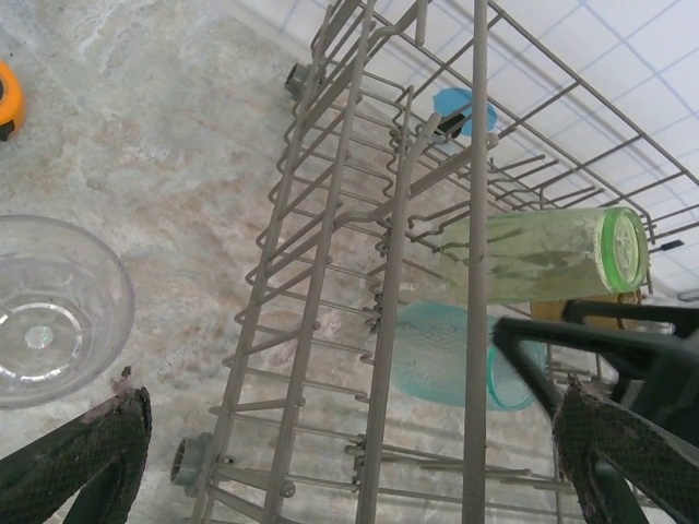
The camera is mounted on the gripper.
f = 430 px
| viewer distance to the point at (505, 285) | 35 centimetres |
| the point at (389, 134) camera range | 47 centimetres |
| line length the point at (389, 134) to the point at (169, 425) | 36 centimetres |
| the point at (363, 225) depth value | 41 centimetres |
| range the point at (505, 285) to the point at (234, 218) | 23 centimetres |
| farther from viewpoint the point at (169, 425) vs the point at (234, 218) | the point at (234, 218) |
